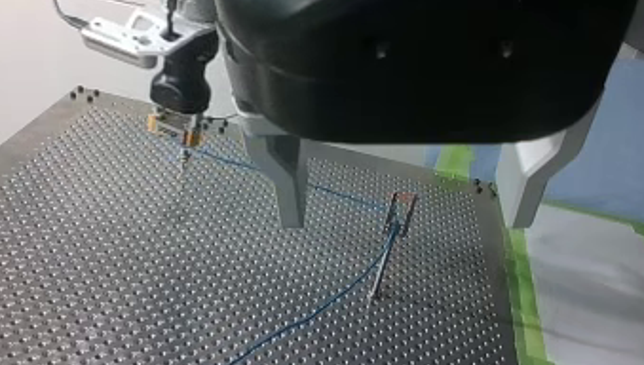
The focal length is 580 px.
Question: is the camera less than 60 centimeters away from the point at 580,345
(Y/N)
Answer: N

Question: is the camera less than 200 centimeters away from the point at 618,181
(Y/N)
Answer: Y

Question: is the camera less than 60 centimeters away from the point at 238,143
(Y/N)
Answer: N

Question: is the camera less than 280 centimeters away from the point at 586,183
(Y/N)
Answer: Y

